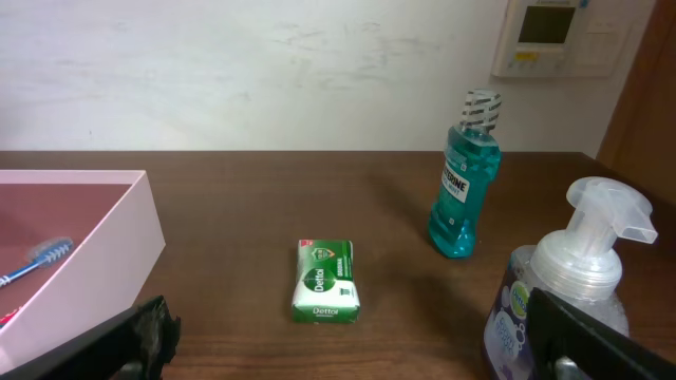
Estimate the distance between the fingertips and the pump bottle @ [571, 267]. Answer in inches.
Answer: 7
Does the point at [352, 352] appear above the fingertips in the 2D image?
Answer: no
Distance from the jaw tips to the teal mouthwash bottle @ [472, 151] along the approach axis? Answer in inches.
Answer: 10
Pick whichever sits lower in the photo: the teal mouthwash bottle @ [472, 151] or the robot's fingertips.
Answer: the robot's fingertips
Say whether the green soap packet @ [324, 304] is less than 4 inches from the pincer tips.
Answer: no
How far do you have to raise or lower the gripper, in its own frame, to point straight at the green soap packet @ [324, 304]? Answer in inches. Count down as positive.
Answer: 5
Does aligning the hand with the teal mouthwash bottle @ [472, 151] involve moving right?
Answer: yes
